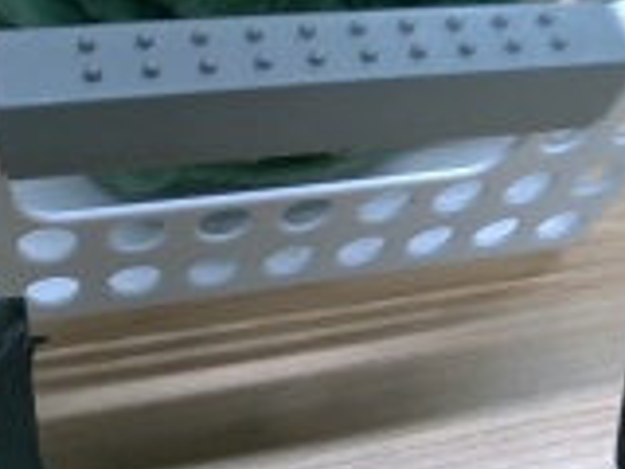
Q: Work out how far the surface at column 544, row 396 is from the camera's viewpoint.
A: 16.8 cm
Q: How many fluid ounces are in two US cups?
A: Two US cups hold 16 US fluid ounces.
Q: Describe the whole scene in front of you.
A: A pale plastic basket with rows of holes and a grey handle covered in small raised bumps fills the upper part of the view. Something dark green is inside it, and it rests on a light wood-grain surface. Dark shapes, probably parts of my gripper, show at the lower left and right edges.
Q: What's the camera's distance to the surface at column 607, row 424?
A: 16.7 cm
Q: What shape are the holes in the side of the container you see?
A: Rounded ovals
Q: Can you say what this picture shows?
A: It shows a close, slightly blurry view of a light-coloured perforated basket with a studded grey handle, holding something green on a wooden-looking surface.
